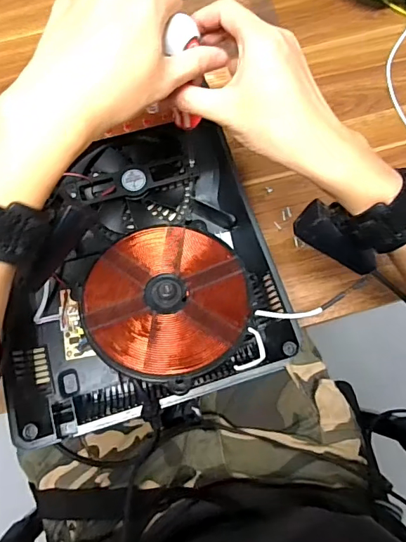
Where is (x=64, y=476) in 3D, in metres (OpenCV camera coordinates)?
(-0.182, 0.264, 0.610)

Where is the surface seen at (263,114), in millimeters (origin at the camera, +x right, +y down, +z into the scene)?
(42, -109, 306)

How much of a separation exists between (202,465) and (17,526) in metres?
0.246

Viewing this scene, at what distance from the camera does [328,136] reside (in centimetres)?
30.1

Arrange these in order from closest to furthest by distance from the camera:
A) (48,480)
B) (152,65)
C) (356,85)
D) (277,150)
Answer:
(152,65) < (277,150) < (356,85) < (48,480)

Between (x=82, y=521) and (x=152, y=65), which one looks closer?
(x=152, y=65)

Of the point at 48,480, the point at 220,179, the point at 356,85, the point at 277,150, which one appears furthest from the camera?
the point at 48,480

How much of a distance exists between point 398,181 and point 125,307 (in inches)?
9.75

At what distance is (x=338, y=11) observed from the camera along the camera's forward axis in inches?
23.39

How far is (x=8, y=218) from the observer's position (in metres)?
0.245

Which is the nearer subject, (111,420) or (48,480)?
(111,420)

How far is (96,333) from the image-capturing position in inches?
15.61

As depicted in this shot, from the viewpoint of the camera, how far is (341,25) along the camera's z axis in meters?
0.590

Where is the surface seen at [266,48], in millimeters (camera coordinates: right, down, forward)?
(42, -150, 294)

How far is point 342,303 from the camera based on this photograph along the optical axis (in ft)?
1.612

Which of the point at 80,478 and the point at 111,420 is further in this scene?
the point at 80,478

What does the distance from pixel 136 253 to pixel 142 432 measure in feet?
0.976

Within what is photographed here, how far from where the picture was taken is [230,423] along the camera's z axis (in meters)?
0.643

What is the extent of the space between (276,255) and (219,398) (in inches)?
10.21

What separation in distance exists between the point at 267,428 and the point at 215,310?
0.291 metres

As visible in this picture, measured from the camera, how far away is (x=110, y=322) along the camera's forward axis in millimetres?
404

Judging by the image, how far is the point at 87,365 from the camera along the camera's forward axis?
462 mm

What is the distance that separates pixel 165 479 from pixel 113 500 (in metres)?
0.068
